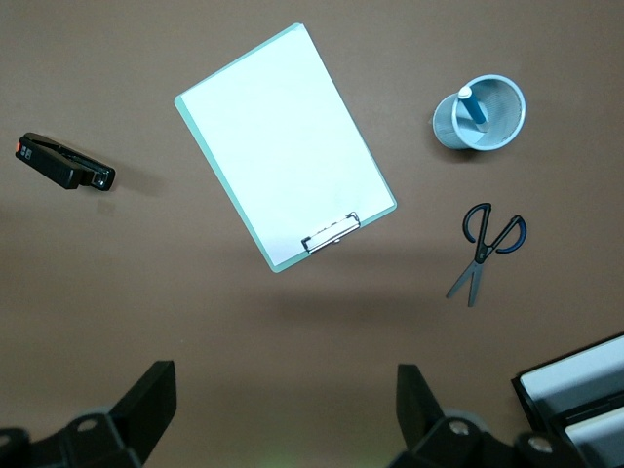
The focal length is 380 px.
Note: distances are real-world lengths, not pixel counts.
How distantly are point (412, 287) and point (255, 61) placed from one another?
417 mm

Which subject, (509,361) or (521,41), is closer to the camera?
(521,41)

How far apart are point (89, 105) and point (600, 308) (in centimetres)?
85.6

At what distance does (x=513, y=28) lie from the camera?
0.532 metres

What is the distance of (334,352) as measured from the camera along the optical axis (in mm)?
620

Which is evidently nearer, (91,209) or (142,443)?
(142,443)

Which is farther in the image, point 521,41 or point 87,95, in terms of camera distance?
point 87,95

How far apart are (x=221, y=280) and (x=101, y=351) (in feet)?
0.819

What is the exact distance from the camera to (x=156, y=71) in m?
0.562

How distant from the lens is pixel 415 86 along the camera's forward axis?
55.0 centimetres

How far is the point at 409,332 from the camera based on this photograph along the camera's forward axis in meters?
0.609

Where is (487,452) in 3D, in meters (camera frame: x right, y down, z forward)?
(0.046, 0.058, 0.099)

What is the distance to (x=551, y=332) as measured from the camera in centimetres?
59.8

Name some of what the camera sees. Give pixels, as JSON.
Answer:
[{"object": "light-blue mesh cup", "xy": [500, 105]}]

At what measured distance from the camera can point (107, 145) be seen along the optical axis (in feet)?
1.912

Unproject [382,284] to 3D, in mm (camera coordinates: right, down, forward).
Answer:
(108, 77, 599)

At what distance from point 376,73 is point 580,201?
0.362 metres

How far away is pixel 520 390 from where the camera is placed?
0.598 metres
